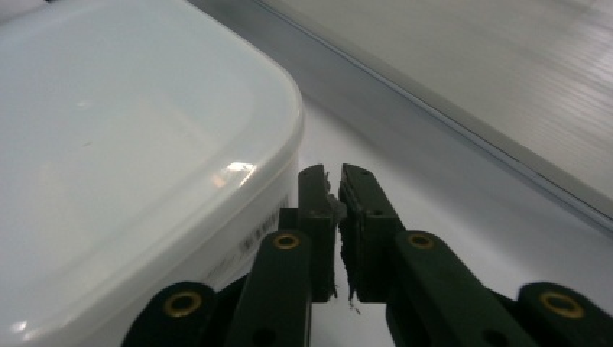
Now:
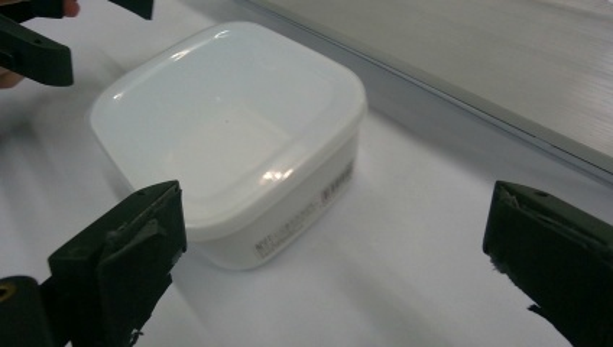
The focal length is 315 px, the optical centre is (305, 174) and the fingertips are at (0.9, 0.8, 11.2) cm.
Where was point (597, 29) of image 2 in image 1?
[594, 28]
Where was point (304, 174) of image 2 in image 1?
[200, 238]
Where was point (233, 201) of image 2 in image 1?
[68, 296]
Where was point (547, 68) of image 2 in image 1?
[536, 73]
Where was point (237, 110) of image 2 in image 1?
[111, 123]
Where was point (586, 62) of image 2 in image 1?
[580, 69]
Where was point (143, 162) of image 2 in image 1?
out of view
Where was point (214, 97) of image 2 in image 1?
[77, 102]
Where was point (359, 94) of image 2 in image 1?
[295, 103]
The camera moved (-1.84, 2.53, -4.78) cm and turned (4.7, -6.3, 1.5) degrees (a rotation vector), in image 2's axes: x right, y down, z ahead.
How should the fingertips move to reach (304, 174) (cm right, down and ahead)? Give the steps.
Match in image 1: (200, 238)
Lens distortion: small
Corrected for the turn = (200, 238) rotated by (-4.7, 6.3, -1.5) degrees = (238, 265)
Disparity in y = 265 - 174 = 91 px
Pixels from centre = 265 - 174 = 91 px
Depth = (focal length * move down - pixels from centre * move ahead) / disparity = (315 * 2.53 - 91 * (-4.78)) / 91 = (796.95 - (-434.98)) / 91 = 1231.93 / 91 = 13.5 cm
Right of the camera = (x - centre x) * depth / focal length = (304 - 305) * 13.5 / 315 = 0.0 cm
Down from the camera = (y - centre y) * depth / focal length = (174 - 174) * 13.5 / 315 = 0.0 cm
Offset = (right, down, depth) - fingertips = (0.0, 0.0, 13.5) - (0.9, 0.8, 11.2) = (-0.9, -0.8, 2.3) cm
Between the fingers? no
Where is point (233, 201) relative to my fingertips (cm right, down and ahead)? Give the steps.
Match in image 1: (68, 296)
Lens distortion: small
Corrected for the turn = (68, 296) rotated by (-4.7, 6.3, -1.5) degrees = (115, 322)
Disparity in y = 322 - 201 = 121 px
Pixels from centre = 322 - 174 = 148 px
Depth = (focal length * move down - pixels from centre * move ahead) / disparity = (315 * 2.53 - 148 * (-4.78)) / 121 = (796.95 - (-707.44)) / 121 = 1504.39 / 121 = 12.4 cm
Right of the camera = (x - centre x) * depth / focal length = (233 - 305) * 12.4 / 315 = -2.8 cm
Down from the camera = (y - centre y) * depth / focal length = (201 - 174) * 12.4 / 315 = 1.1 cm
Offset = (right, down, depth) - fingertips = (-2.8, 1.1, 12.4) - (0.9, 0.8, 11.2) = (-3.7, 0.3, 1.2) cm
Between the fingers? maybe
